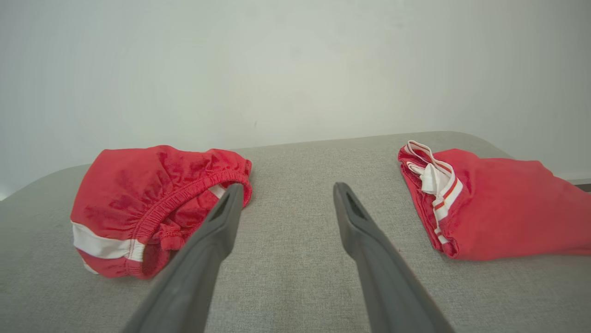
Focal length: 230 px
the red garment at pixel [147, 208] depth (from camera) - 23.5 cm.
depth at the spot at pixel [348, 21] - 51.9 cm.
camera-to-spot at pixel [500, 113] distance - 60.4 cm.
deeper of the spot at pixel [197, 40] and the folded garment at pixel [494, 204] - The spot at pixel [197, 40].
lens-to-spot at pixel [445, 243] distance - 21.0 cm.
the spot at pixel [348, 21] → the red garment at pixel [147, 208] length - 56.4 cm.
